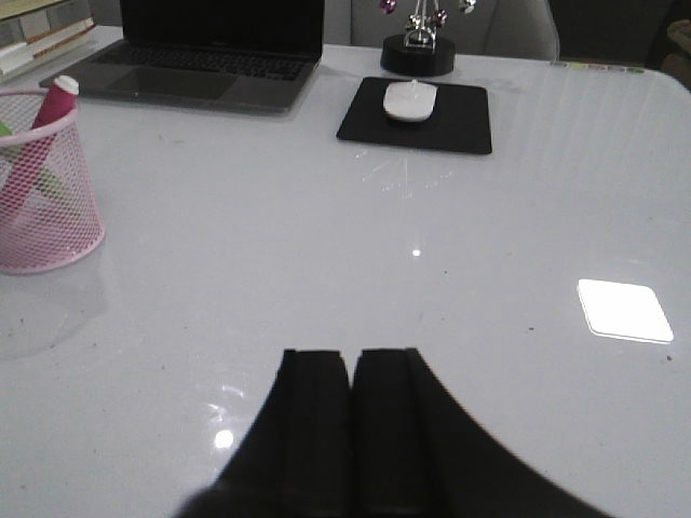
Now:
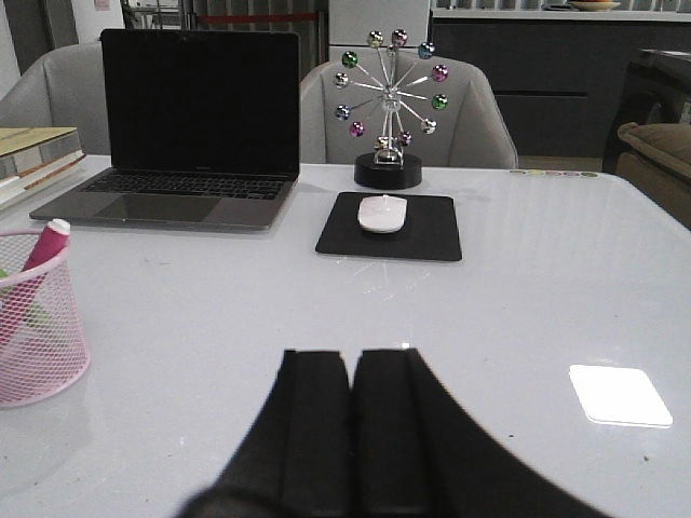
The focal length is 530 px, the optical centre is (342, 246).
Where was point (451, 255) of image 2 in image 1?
[480, 148]
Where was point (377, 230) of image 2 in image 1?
[403, 118]
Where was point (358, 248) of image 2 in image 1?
[382, 137]
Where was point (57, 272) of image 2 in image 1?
[66, 134]
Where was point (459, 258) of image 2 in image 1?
[488, 152]
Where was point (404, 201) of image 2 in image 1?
[433, 88]
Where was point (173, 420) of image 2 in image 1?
[189, 294]
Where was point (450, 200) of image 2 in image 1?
[483, 90]
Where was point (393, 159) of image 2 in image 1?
[425, 41]
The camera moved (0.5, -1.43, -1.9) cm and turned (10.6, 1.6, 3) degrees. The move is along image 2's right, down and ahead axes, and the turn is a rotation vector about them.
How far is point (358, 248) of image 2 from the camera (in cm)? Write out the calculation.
Same point in image 1: (382, 137)
Lens distortion: small
Without the rotation = (382, 137) rotated by (-10.6, -1.6, -3) degrees = (363, 235)
Shift in y = 235 - 248 = -13 px
Pixels from centre = 235 - 246 = -11 px
Depth = (focal length * move down - pixels from centre * move ahead) / shift = (530 * (-1.43) - (-11) * (-1.9)) / (-13) = (-757.9 - 20.9) / (-13) = -778.8 / (-13) = 59.9 cm
